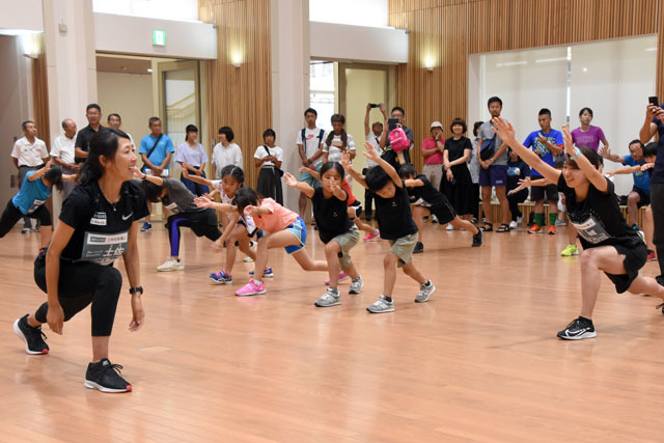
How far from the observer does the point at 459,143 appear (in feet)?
39.1

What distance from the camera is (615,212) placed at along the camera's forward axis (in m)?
4.89

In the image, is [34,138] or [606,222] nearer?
[606,222]

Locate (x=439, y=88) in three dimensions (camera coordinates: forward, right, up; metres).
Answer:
(14.45, 1.98, 2.45)

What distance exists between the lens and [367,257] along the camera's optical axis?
8719mm

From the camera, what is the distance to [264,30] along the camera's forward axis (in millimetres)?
13133

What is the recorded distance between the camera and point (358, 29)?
14258 millimetres

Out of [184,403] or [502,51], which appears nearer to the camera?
[184,403]

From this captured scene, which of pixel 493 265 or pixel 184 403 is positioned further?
pixel 493 265

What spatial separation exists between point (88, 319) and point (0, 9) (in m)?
7.76

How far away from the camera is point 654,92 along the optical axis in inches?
458

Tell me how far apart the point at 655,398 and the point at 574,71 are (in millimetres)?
9960

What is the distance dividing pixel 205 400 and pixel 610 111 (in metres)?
10.2

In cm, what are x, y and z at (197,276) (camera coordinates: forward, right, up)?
(766, -131, -54)

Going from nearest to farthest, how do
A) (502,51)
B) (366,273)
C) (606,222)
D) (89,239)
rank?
(89,239)
(606,222)
(366,273)
(502,51)

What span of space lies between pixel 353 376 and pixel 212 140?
1037 cm

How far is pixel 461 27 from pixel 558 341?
1020cm

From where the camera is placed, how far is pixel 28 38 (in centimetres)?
1220

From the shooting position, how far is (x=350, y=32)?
14180mm

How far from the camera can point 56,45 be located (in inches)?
465

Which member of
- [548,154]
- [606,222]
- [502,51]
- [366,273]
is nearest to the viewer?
[606,222]

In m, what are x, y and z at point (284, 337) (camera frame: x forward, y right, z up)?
(5.04, -0.30, -0.75)

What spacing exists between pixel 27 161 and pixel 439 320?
318 inches
